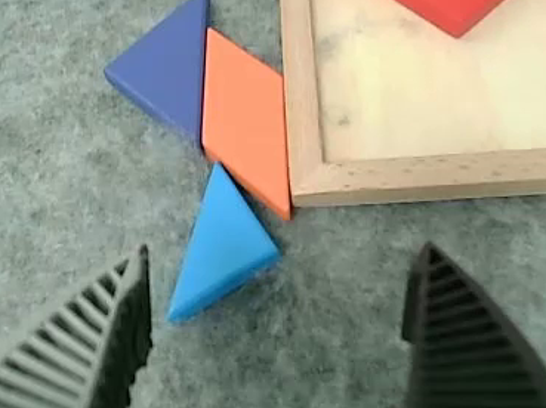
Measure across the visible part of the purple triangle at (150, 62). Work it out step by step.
True span ≈ 3.1 cm
Opposite edges: (112, 60), (204, 67)
Span in pixels = √((204 − 112)² + (67 − 60)²) = 92 px
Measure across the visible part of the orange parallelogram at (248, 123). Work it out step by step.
True span ≈ 2.5 cm
Opposite edges: (203, 126), (284, 122)
Span in pixels = √((284 − 203)² + (126 − 122)²) = 81 px
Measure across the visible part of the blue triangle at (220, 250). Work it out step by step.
True span ≈ 2.3 cm
Opposite edges: (188, 240), (270, 267)
Span in pixels = √((270 − 188)² + (267 − 240)²) = 86 px
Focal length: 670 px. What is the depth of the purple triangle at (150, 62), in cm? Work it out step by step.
Depth = focal length × true span / span in pixels = 670 × 3.1 / 92 = 22.6 cm
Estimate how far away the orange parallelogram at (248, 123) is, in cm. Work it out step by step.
Depth = focal length × true span / span in pixels = 670 × 2.5 / 81 = 20.7 cm
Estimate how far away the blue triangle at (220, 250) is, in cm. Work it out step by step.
Depth = focal length × true span / span in pixels = 670 × 2.3 / 86 = 17.9 cm
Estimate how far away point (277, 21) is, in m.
0.228
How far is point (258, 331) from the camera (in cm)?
17.7
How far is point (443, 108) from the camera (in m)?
0.199
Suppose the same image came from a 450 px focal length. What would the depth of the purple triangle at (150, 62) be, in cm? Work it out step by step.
Depth = focal length × true span / span in pixels = 450 × 3.1 / 92 = 15.2 cm
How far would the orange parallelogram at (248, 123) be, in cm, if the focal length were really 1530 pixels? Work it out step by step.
Depth = focal length × true span / span in pixels = 1530 × 2.5 / 81 = 47.2 cm
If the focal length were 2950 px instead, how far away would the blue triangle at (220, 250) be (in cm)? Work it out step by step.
Depth = focal length × true span / span in pixels = 2950 × 2.3 / 86 = 78.9 cm
